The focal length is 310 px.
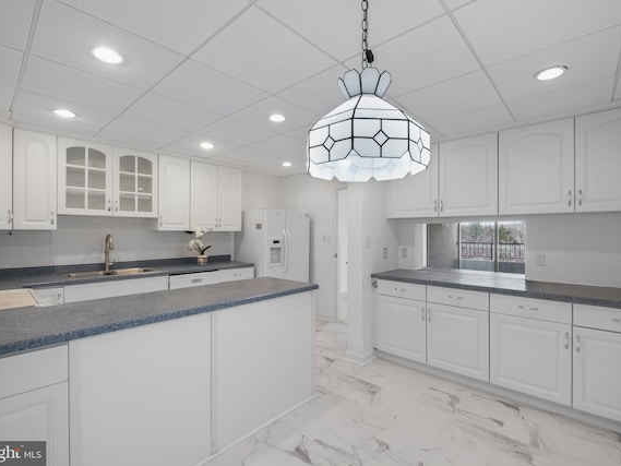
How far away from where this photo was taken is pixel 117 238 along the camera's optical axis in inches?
151

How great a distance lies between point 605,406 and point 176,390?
2.78m

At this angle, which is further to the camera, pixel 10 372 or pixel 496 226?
pixel 496 226

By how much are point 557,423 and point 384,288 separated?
5.41 feet

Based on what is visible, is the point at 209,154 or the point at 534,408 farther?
the point at 209,154

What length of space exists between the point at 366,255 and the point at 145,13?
259 cm

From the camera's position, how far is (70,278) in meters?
3.08

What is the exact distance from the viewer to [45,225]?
120 inches

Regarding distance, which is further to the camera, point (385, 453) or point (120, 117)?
point (120, 117)

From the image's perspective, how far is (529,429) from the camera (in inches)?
82.7

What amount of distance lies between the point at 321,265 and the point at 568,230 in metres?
3.09

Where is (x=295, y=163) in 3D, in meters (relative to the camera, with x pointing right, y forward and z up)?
(-0.20, 4.27, 0.96)

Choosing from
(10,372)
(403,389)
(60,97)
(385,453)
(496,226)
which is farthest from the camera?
(496,226)

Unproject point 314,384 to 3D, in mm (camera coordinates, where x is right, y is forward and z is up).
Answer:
(38, 2504, -1224)

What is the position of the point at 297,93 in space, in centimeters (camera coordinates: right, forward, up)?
(-9, 212, 95)

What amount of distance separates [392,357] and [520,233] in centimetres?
192

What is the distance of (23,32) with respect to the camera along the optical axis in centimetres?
151

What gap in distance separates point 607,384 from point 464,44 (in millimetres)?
2406

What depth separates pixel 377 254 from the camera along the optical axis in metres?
3.40

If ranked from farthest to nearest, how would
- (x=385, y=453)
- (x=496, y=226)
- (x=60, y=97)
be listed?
1. (x=496, y=226)
2. (x=60, y=97)
3. (x=385, y=453)

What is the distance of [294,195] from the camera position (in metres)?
5.26

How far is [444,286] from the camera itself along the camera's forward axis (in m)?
2.78

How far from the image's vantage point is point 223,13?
4.52 ft
